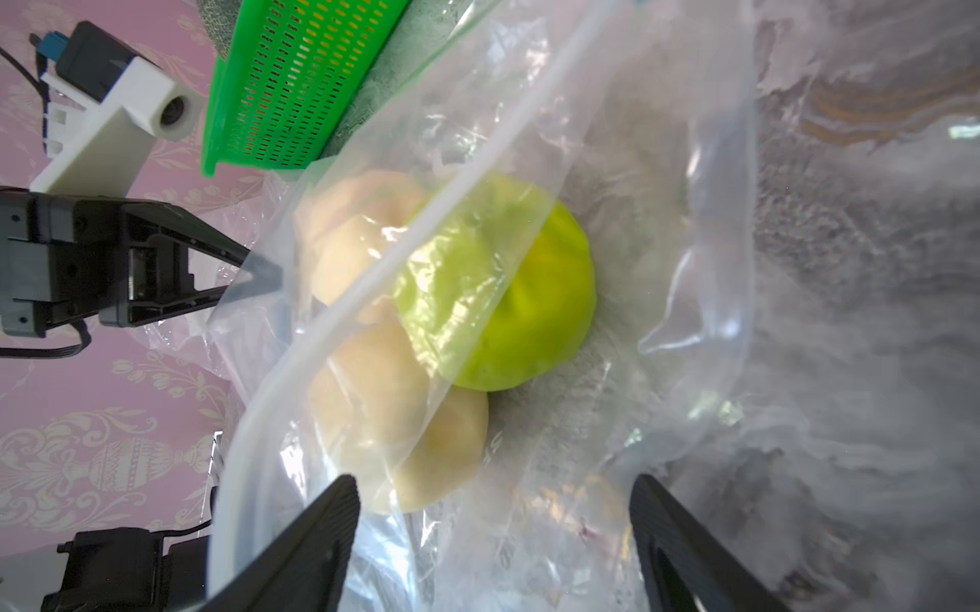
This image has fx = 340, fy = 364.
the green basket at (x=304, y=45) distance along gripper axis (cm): 27
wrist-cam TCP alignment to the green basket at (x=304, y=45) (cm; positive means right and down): -15, -14
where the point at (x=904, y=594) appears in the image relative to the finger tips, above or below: below
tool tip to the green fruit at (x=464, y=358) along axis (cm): 3
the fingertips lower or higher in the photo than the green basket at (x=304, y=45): lower
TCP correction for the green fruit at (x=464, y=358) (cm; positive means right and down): -1, -2
